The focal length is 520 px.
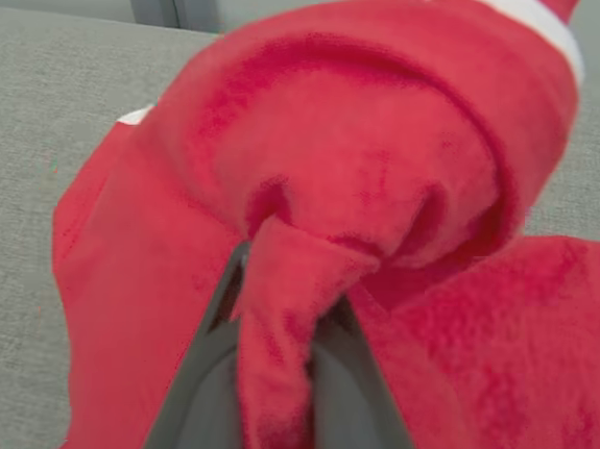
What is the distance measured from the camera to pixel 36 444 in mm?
199

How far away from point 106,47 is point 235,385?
30.0 cm

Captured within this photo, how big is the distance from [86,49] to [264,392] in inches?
12.07

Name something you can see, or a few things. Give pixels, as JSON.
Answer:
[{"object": "red garment", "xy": [341, 142]}]

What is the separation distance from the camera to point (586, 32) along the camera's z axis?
0.551 m

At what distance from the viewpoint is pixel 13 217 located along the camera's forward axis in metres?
0.244

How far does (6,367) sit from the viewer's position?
21.1cm

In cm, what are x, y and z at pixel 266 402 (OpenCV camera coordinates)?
(-0.4, 2.4, 7.0)

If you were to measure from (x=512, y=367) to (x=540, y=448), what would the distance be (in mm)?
28

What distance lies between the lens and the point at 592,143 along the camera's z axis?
0.297 m

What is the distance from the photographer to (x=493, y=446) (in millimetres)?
184

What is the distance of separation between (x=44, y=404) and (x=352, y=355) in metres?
0.181

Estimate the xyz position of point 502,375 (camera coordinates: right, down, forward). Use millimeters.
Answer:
(74, 56, 197)

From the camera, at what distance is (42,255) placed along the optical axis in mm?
236

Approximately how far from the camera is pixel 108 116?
0.282 m

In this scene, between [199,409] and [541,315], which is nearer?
[199,409]
